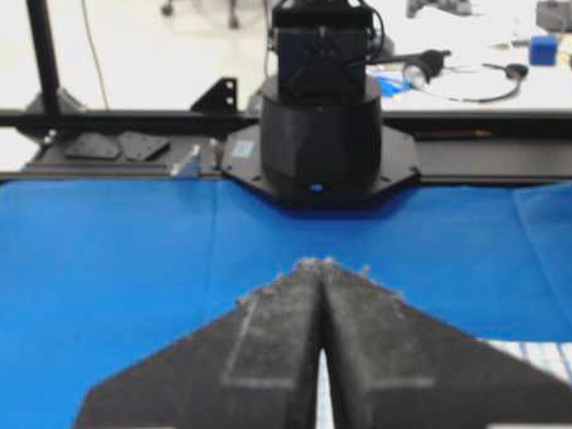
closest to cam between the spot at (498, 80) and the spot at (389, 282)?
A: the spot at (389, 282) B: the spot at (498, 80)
A
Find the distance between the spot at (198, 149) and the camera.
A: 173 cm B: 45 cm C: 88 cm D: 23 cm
C
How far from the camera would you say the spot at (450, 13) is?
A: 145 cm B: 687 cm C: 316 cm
A
